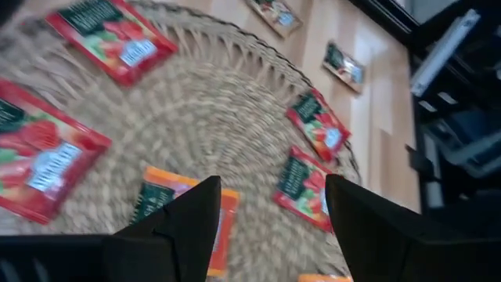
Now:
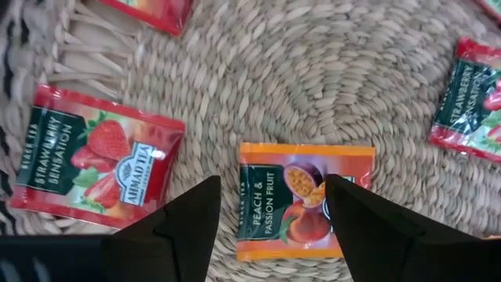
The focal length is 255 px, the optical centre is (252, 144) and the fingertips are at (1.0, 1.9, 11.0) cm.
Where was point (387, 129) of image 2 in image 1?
[249, 185]
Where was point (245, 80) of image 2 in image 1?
[162, 129]
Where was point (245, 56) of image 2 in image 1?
[167, 115]
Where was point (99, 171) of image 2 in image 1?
[18, 154]
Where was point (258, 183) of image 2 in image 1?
[153, 198]
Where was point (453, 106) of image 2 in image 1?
[288, 181]
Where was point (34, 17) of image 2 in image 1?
[21, 40]
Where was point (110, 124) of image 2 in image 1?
[47, 123]
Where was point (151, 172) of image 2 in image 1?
[68, 167]
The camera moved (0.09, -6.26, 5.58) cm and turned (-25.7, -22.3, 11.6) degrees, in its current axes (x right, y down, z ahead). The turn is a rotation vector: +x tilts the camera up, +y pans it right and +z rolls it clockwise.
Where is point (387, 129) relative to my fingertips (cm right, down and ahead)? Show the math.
In image 1: (249, 185)
Lens distortion: small
With the camera's turn undone = (249, 185) rotated by (25.7, 22.3, -11.6) degrees = (353, 54)
Parallax in y = 54 - 129 = -75 px
Pixels from centre = 54 - 144 = -90 px
Depth = (focal length * move down - pixels from centre * move ahead) / parallax = (255 * (-6.26) - (-90) * 5.58) / (-75) = (-1596.3 - (-502.2)) / (-75) = -1094.1 / (-75) = 14.6 cm
Right of the camera = (x - centre x) * depth / focal length = (387 - 252) * 14.6 / 255 = 7.7 cm
Down from the camera = (y - centre y) * depth / focal length = (129 - 144) * 14.6 / 255 = -0.9 cm
From the fingertips = (right, down, depth) - fingertips = (7.7, -0.9, 14.6) - (1.0, 1.9, 11.0) = (6.7, -2.8, 3.6) cm
Between the fingers? no
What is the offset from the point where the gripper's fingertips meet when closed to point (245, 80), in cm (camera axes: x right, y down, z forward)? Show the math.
In image 1: (162, 129)
Lens distortion: small
With the camera's turn undone = (162, 129) rotated by (25.7, 22.3, -11.6) degrees = (248, 17)
Parallax in y = 17 - 80 = -63 px
Pixels from centre = 17 - 144 = -127 px
Depth = (focal length * move down - pixels from centre * move ahead) / parallax = (255 * (-6.26) - (-127) * 5.58) / (-63) = (-1596.3 - (-708.66)) / (-63) = -887.64 / (-63) = 14.1 cm
Right of the camera = (x - centre x) * depth / focal length = (245 - 252) * 14.1 / 255 = -0.4 cm
Down from the camera = (y - centre y) * depth / focal length = (80 - 144) * 14.1 / 255 = -3.5 cm
From the fingertips = (right, down, depth) - fingertips = (-0.4, -3.5, 14.1) - (1.0, 1.9, 11.0) = (-1.4, -5.4, 3.1) cm
Between the fingers? no
